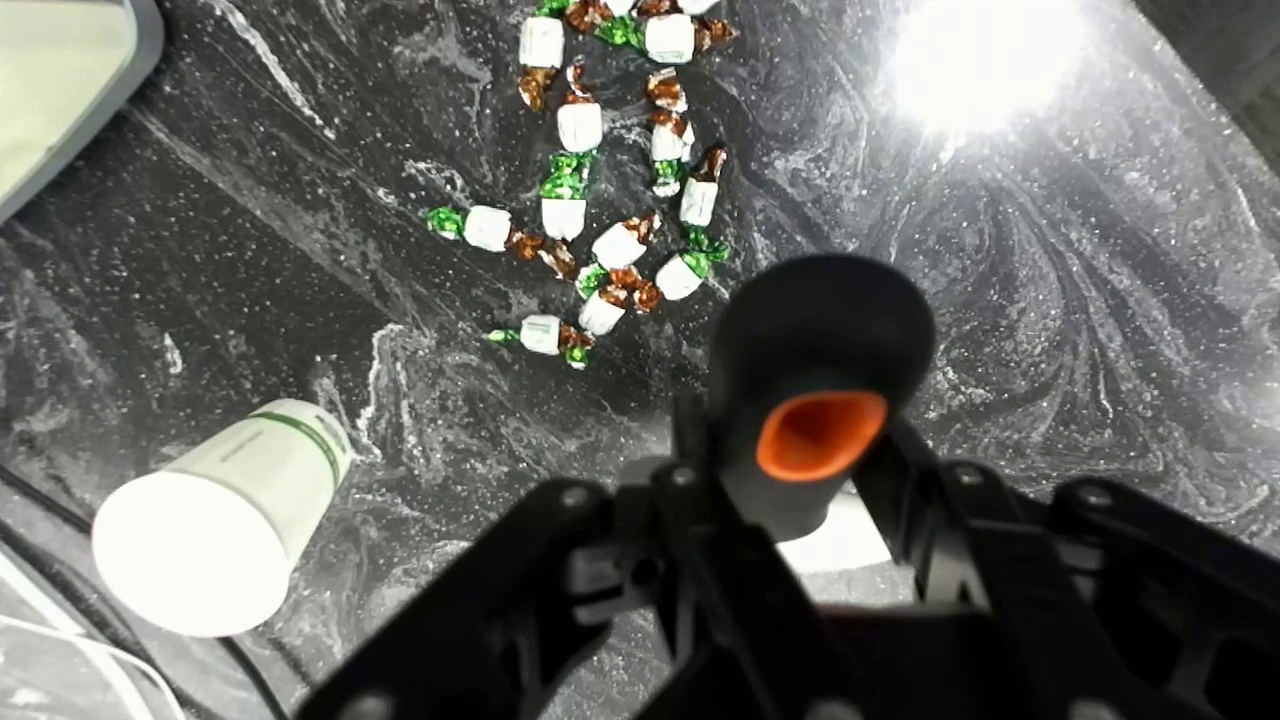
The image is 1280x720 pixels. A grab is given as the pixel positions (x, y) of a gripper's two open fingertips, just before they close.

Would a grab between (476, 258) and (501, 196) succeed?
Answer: Yes

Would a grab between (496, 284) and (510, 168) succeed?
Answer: Yes

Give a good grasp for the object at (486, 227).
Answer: [[473, 163], [473, 281]]

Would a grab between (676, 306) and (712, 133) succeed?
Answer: Yes

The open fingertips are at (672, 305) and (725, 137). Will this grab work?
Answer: Yes

